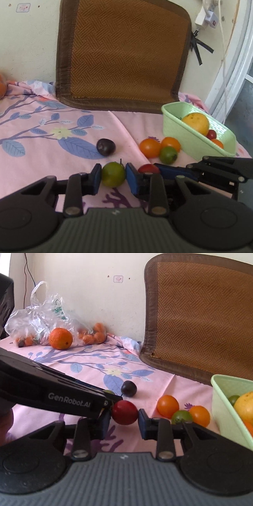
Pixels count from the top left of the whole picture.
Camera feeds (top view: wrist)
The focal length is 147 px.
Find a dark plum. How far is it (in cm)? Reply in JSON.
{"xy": [105, 147], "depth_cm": 18.8}
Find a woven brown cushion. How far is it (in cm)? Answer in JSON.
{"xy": [128, 55], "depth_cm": 33.9}
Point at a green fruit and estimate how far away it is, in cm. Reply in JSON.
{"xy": [113, 175], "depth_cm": 13.9}
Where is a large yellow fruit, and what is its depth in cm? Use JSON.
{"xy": [196, 123], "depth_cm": 25.5}
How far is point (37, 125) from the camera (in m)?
0.212
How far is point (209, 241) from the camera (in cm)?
3.5
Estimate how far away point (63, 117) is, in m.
0.256
